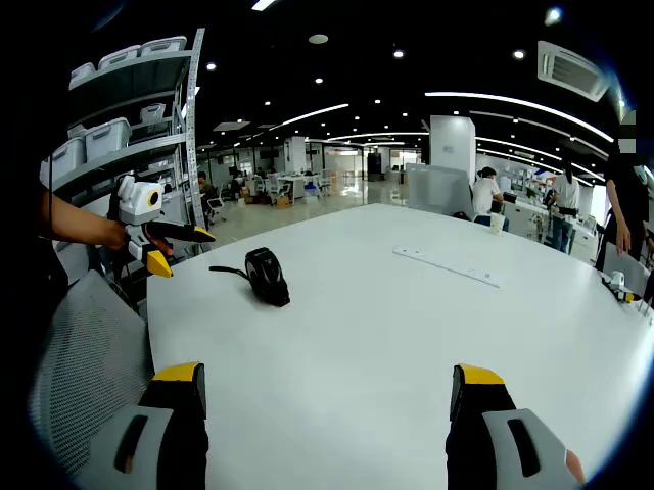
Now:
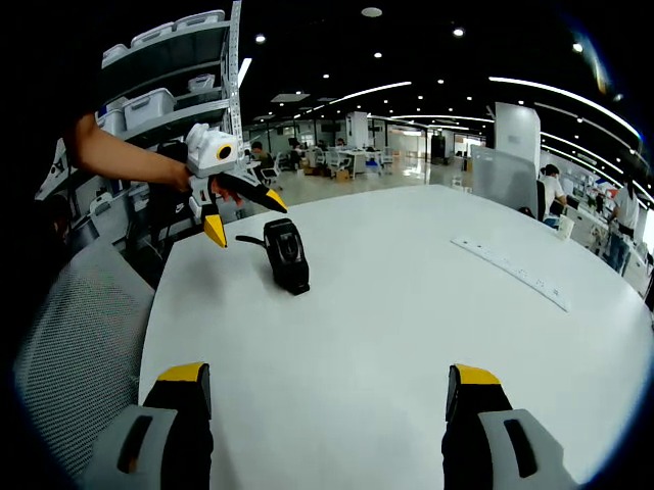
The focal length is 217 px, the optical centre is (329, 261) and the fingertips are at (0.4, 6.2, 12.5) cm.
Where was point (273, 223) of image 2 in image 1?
[255, 252]
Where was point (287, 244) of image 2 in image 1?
[271, 267]
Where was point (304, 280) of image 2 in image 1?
[286, 294]
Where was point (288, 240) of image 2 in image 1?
[271, 264]
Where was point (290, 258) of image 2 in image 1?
[273, 279]
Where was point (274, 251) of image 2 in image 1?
[259, 274]
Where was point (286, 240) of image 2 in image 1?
[270, 264]
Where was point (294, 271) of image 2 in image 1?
[277, 288]
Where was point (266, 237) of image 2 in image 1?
[249, 263]
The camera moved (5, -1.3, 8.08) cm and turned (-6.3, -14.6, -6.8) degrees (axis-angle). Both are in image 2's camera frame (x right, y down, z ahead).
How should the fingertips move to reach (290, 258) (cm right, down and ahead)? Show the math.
In image 1: (273, 279)
Lens distortion: small
Corrected for the turn = (273, 279) rotated by (6.3, 14.6, 6.8) degrees = (329, 252)
Shift in x = 329 - 290 = 39 px
Pixels from centre = 329 - 329 = 0 px
Depth = (focal length * move right - pixels from centre * move ahead) / shift = (217 * 5 - 0 * 8.08) / 39 = (1085 - 0) / 39 = 1085 / 39 = 27.8 cm
Right of the camera = (x - centre x) * depth / focal length = (290 - 329) * 27.8 / 217 = -5.0 cm
Down from the camera = (y - centre y) * depth / focal length = (258 - 261) * 27.8 / 217 = -0.4 cm
Offset = (right, down, depth) - fingertips = (-5.0, -0.4, 27.8) - (0.4, 6.2, 12.5) = (-5.4, -6.6, 15.3) cm
Between the fingers? no
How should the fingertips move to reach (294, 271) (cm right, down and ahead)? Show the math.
In image 1: (277, 288)
Lens distortion: small
Corrected for the turn = (277, 288) rotated by (6.3, 14.6, 6.8) degrees = (332, 261)
Shift in x = 332 - 294 = 38 px
Pixels from centre = 332 - 329 = 3 px
Depth = (focal length * move right - pixels from centre * move ahead) / shift = (217 * 5 - 3 * 8.08) / 38 = (1085 - 24.24) / 38 = 1060.76 / 38 = 27.9 cm
Right of the camera = (x - centre x) * depth / focal length = (294 - 329) * 27.9 / 217 = -4.5 cm
Down from the camera = (y - centre y) * depth / focal length = (271 - 261) * 27.9 / 217 = 1.3 cm
Offset = (right, down, depth) - fingertips = (-4.5, 1.3, 27.9) - (0.4, 6.2, 12.5) = (-4.9, -4.9, 15.4) cm
Between the fingers? no
